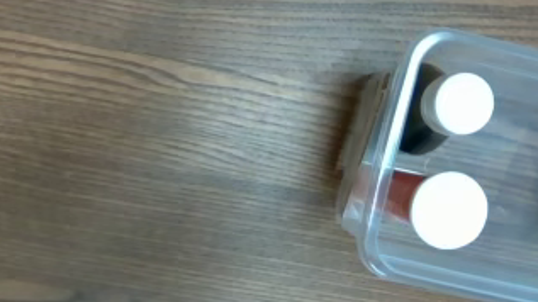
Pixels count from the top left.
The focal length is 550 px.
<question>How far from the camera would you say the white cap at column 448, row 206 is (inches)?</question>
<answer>9.6 in</answer>
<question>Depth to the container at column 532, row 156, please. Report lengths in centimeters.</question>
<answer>39.1 cm</answer>
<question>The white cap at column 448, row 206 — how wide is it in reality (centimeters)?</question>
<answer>3.4 cm</answer>
